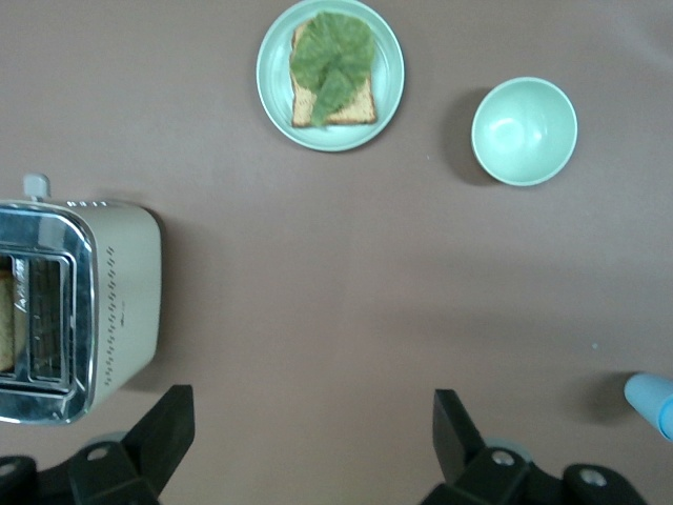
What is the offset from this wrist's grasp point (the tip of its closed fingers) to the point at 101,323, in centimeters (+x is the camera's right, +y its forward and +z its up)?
(-26.0, 29.4, -1.3)

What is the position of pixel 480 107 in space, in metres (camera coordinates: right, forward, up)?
(0.179, 0.517, 0.190)

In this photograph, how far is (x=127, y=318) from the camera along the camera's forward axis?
512 millimetres

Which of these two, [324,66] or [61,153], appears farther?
[61,153]

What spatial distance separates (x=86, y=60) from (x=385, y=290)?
539 mm

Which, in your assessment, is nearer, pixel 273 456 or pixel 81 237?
pixel 81 237

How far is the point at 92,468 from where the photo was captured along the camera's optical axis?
3.90 inches

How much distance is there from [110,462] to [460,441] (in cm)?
9.3

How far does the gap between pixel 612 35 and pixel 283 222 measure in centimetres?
52.3

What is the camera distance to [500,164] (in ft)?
1.853

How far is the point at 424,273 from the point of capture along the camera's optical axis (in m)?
0.604

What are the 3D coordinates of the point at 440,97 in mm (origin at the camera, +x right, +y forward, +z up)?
(141, 569, 224)

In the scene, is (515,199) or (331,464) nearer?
(515,199)

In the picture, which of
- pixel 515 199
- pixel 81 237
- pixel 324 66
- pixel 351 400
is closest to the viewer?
pixel 81 237

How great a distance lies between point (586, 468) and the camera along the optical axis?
9.9 centimetres

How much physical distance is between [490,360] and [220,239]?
0.447m

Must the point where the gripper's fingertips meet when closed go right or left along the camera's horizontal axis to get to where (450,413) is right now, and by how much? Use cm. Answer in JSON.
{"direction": "right", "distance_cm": 4.6}

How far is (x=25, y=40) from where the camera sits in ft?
1.867

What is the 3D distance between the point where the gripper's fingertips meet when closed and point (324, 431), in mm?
525

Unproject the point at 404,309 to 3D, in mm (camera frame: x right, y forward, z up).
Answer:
(97, 613, -79)

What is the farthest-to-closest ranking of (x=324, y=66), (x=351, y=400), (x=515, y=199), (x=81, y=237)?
(x=351, y=400)
(x=515, y=199)
(x=324, y=66)
(x=81, y=237)

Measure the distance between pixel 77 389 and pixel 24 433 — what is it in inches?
12.57

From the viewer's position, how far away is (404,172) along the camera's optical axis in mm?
585

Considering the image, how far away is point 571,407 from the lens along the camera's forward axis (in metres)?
0.629

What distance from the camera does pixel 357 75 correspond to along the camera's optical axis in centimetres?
53.9

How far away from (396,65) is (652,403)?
1.915 ft

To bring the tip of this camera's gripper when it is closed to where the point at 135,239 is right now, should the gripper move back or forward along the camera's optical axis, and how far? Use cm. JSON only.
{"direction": "forward", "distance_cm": 35.7}
